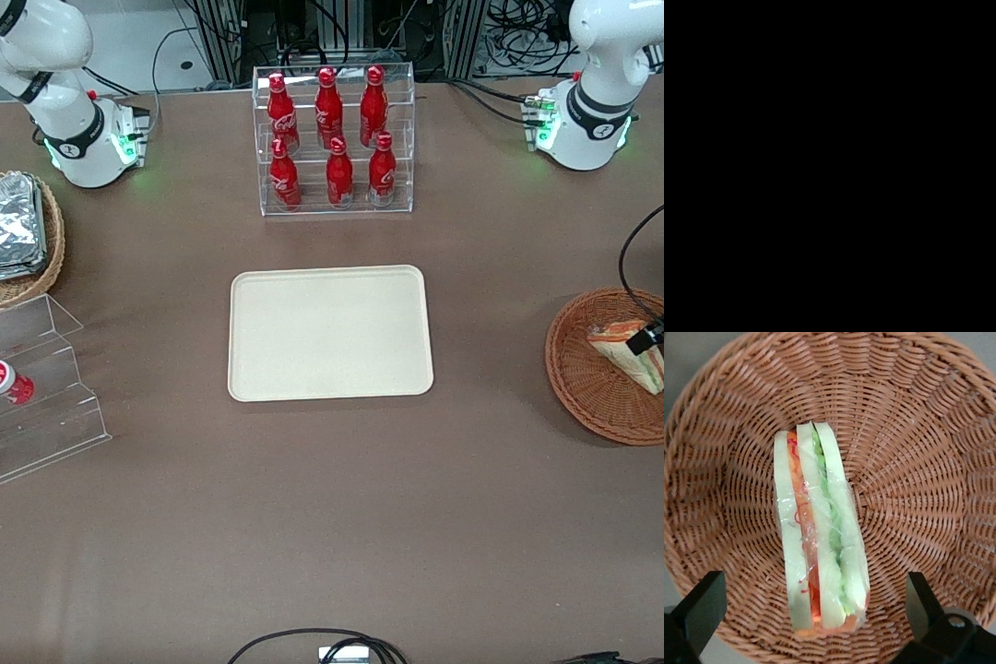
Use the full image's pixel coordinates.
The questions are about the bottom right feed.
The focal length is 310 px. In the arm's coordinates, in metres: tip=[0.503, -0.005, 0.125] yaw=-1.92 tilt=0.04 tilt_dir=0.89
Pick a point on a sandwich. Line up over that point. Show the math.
Sandwich: at (820, 533)
Spot straight below the gripper: (821, 563)
Gap right in the picture ≈ -0.002 m
Gap up in the picture ≈ 0.013 m
Picture right, in the arm's axes = (cos(yaw), sin(yaw)) = (cos(-1.92), sin(-1.92)) = (-0.342, -0.940)
Picture up, in the arm's axes = (-sin(yaw), cos(yaw)) = (0.940, -0.342)
Move = gap right × picture right + gap up × picture up = -0.002 × (-0.342, -0.940) + 0.013 × (0.940, -0.342) = (0.013, -0.003) m
Target = tip + move = (0.503, -0.005) + (0.013, -0.003) = (0.516, -0.008) m
Distance to move = √(0.013² + (-0.003)²) = 0.013 m
Lined up before the move (within 0.02 m)? 0.013 < 0.02, so yes
